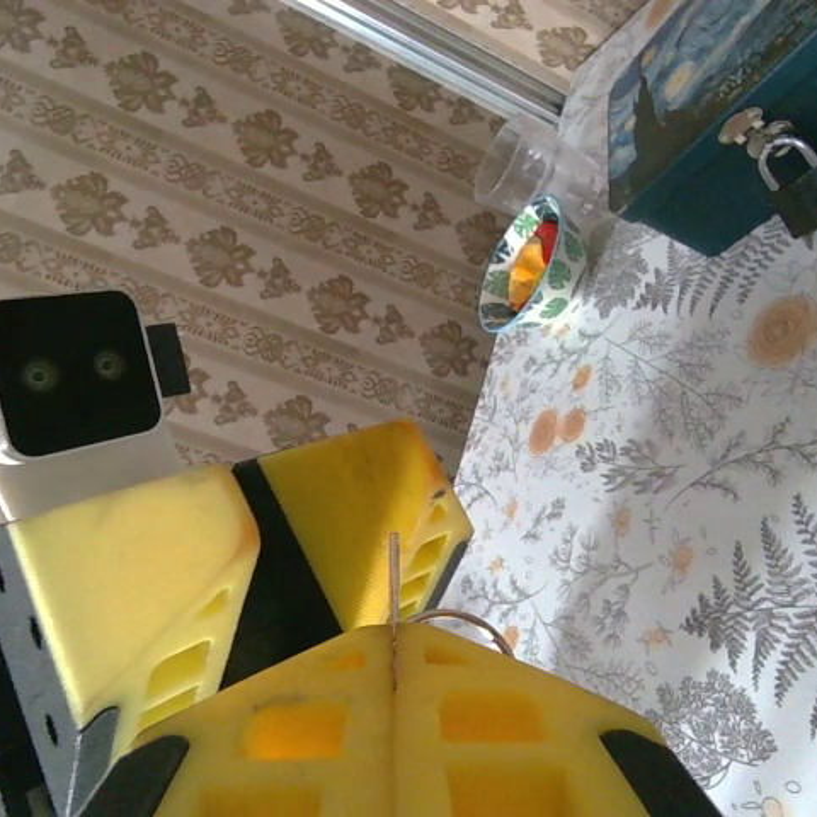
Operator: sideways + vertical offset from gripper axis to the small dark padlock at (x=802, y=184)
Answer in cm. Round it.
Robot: The alignment correction needed for the small dark padlock at (x=802, y=184) in the gripper's frame is 21 centimetres to the right and 3 centimetres up.
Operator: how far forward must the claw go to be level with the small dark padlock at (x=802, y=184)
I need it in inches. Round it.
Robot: Along the gripper's pointing direction, the small dark padlock at (x=802, y=184) lies ahead of the fingertips by 11 inches.
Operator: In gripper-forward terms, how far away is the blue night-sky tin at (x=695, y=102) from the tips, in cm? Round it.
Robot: Along where the gripper points, the separation between its tips and the blue night-sky tin at (x=695, y=102) is 32 centimetres.
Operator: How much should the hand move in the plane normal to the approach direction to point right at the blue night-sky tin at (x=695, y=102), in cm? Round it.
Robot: To line the gripper up with the blue night-sky tin at (x=695, y=102) in its own frame, it should move 17 centimetres to the right and 6 centimetres up.
